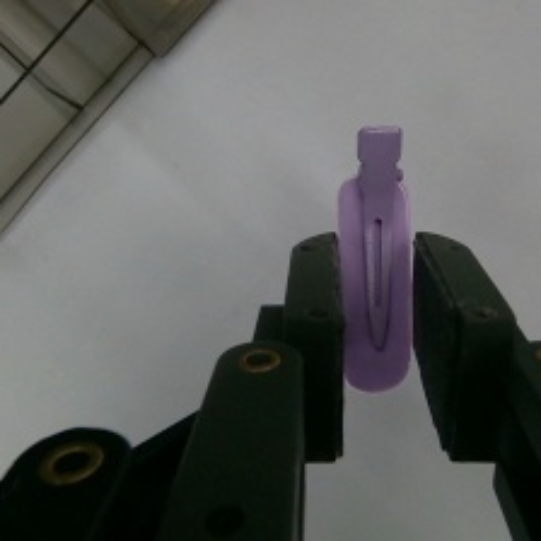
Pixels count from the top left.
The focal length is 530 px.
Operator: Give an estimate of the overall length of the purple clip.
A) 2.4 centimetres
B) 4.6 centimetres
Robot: B)
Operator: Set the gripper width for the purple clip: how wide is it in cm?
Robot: 1.2 centimetres
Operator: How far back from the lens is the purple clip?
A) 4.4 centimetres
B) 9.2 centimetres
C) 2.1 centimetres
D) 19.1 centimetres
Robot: B)
